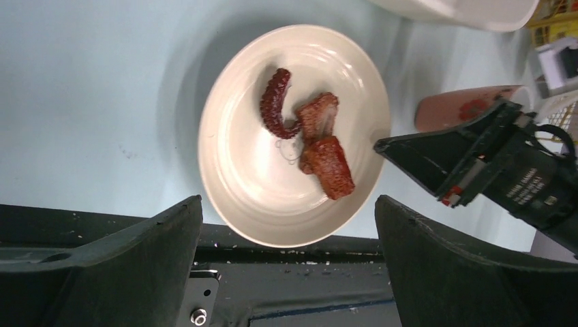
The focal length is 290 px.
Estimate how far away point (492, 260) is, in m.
0.066
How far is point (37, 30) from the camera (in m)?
0.179
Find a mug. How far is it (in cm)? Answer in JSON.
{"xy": [450, 108], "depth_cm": 32.8}
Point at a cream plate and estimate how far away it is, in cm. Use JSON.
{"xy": [270, 200], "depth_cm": 28.3}
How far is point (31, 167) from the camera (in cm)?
18.9
